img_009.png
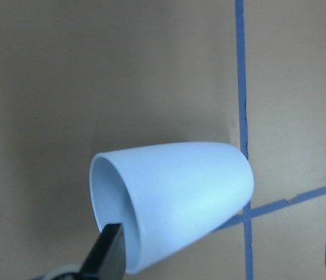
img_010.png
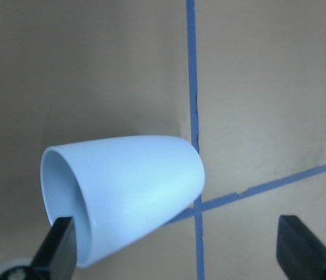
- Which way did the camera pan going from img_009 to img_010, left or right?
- right
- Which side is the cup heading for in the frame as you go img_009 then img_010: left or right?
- left
